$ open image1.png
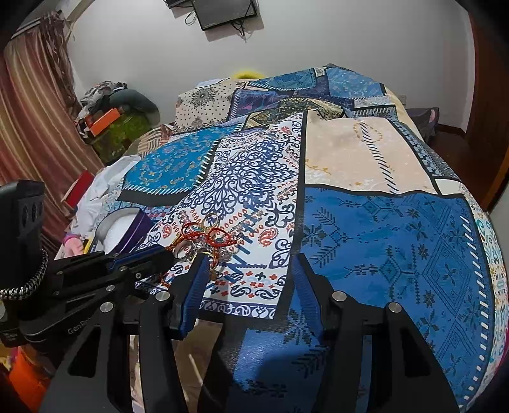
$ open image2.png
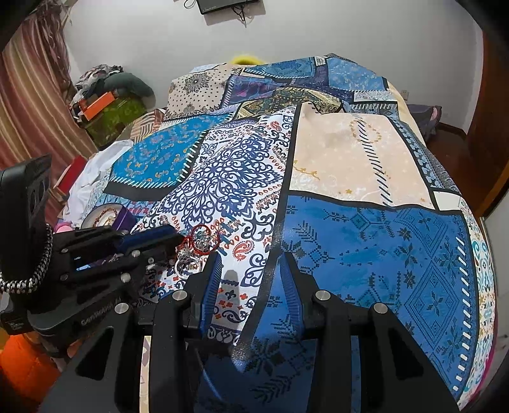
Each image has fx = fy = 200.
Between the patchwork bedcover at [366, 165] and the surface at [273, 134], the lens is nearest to the patchwork bedcover at [366, 165].
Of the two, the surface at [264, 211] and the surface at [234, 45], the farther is the surface at [234, 45].
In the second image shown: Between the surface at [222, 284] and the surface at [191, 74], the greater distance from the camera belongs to the surface at [191, 74].
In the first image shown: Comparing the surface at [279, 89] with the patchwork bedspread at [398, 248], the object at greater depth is the surface at [279, 89].
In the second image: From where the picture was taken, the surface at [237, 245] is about 151 millimetres away.
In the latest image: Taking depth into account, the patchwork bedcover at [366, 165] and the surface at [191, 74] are 671 millimetres apart.
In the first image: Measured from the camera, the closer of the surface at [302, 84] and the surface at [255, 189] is the surface at [255, 189].
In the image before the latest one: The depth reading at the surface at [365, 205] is 157 millimetres.
